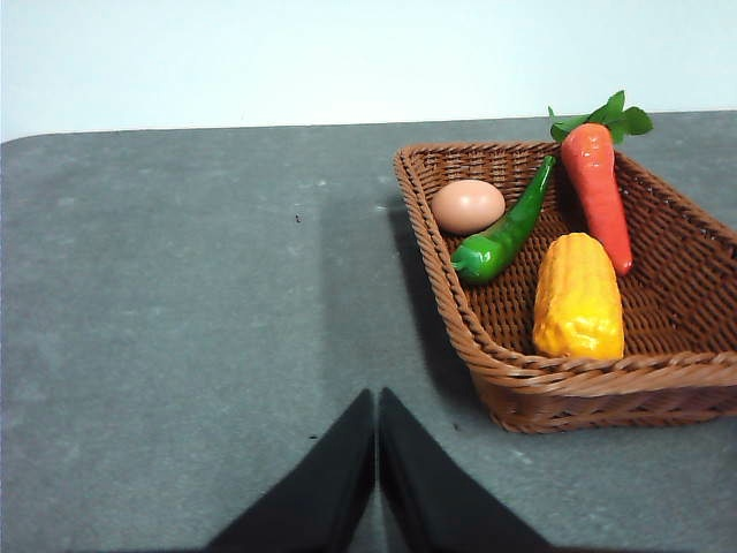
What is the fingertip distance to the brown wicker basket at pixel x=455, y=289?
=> 0.155 m
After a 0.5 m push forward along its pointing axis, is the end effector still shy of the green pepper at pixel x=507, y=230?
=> no
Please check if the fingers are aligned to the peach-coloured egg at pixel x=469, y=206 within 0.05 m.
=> no
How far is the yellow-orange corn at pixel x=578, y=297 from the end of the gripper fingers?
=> 0.186 m
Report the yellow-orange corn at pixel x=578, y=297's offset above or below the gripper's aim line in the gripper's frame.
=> down: 0.036 m
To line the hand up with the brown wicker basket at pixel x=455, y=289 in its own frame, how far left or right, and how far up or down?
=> right: 0.039 m, then down: 0.030 m
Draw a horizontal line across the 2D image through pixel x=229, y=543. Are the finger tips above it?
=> yes
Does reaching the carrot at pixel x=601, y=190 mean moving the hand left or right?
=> right
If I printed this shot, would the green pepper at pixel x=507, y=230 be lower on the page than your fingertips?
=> no
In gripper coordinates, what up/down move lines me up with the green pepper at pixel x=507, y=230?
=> down: 0.031 m
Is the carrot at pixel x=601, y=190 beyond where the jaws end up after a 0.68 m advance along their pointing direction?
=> no
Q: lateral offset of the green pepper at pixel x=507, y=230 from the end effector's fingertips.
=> right: 0.093 m
